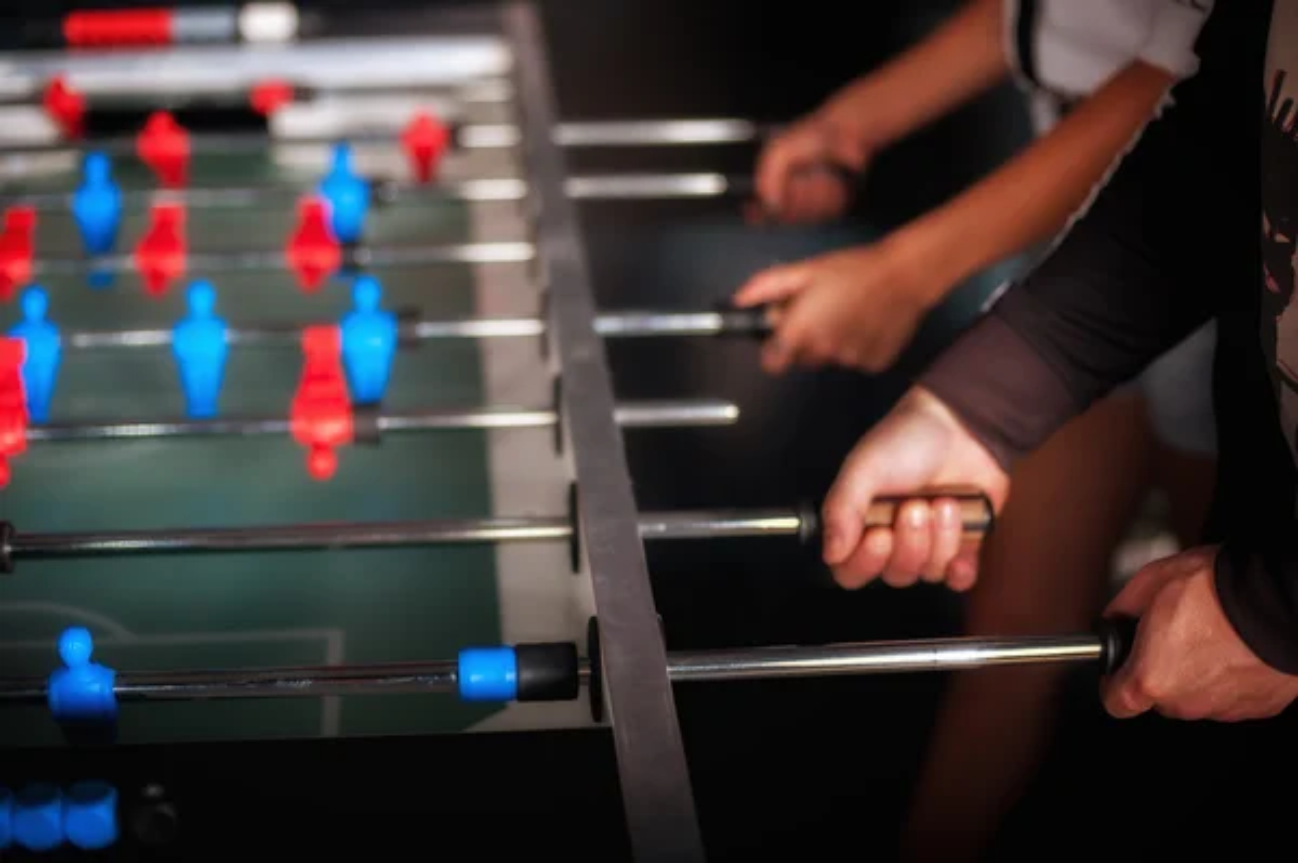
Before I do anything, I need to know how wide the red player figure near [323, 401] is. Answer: 0.04 m
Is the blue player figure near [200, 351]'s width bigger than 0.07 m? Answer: nope
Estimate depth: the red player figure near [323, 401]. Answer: 1.36 m
